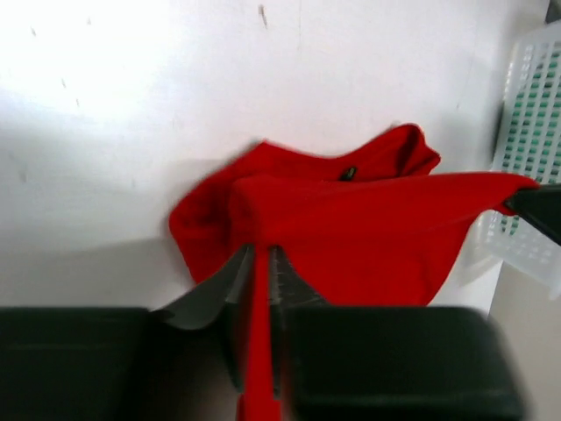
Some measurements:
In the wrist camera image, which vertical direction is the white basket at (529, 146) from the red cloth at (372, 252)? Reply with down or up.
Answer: Up
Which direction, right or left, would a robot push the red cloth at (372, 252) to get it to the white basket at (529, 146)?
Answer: Right
